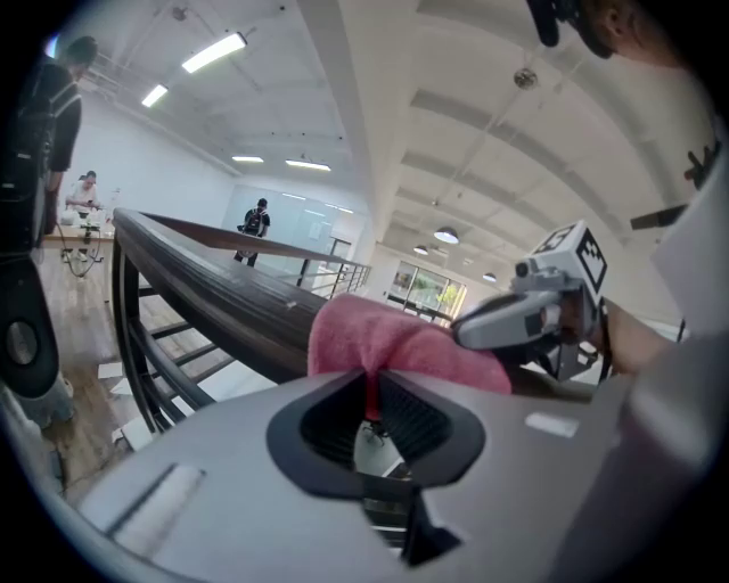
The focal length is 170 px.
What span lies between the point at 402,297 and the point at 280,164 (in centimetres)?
629.5

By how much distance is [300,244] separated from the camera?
14.933ft

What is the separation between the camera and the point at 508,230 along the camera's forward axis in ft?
13.39

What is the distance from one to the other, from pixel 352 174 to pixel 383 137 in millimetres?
3094

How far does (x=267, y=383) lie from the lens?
922 millimetres

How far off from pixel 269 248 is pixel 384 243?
6021 millimetres

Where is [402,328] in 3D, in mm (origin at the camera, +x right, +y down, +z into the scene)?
(25, 31, 117)

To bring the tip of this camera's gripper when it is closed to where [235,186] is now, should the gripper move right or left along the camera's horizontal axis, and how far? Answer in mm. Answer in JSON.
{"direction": "left", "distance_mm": 4528}

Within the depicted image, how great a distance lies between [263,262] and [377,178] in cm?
400.6

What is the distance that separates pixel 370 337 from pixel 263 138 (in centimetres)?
586.4

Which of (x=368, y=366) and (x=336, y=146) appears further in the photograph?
(x=336, y=146)

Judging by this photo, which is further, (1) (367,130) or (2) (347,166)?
(2) (347,166)

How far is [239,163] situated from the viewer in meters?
4.25

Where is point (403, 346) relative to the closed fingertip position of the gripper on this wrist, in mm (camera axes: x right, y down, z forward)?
(18, -9, 4)

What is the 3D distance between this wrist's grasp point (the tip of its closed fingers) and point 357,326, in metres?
0.03

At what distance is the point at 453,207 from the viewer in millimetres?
4343

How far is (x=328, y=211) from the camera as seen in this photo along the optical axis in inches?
180.81

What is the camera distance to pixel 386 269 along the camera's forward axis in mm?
6756

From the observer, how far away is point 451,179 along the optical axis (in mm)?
3143

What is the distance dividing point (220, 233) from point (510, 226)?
5778 millimetres

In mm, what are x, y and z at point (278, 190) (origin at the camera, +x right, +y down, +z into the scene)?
(-2714, -2857, 4615)

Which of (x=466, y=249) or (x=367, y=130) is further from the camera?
(x=466, y=249)

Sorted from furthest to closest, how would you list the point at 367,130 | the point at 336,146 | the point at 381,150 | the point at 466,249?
the point at 466,249, the point at 336,146, the point at 381,150, the point at 367,130

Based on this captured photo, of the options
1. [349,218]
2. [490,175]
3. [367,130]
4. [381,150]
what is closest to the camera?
[367,130]

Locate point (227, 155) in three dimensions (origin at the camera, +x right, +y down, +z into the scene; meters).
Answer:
(-4.208, -3.870, 3.629)

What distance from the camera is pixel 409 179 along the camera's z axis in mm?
3961
